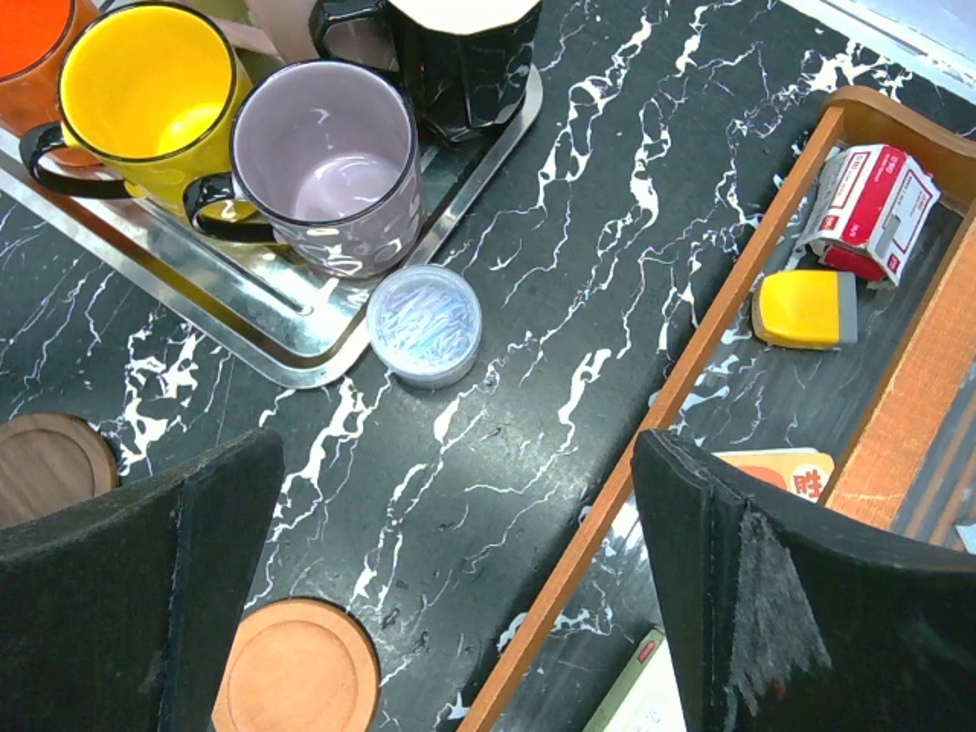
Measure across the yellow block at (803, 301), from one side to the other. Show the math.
Physical span ~ 4.5 cm
Edges: (803, 270), (803, 348)
Apparent span = 348 - 270 = 78 px
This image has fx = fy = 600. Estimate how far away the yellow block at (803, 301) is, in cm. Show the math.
Distance = focal length * physical span / apparent span = 600 * 4.5 / 78 = 34.6 cm
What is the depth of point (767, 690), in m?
0.083
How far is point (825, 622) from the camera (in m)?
0.069
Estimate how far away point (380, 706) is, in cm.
32.4
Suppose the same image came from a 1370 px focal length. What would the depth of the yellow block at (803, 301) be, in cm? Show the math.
Distance = focal length * physical span / apparent span = 1370 * 4.5 / 78 = 79.0 cm
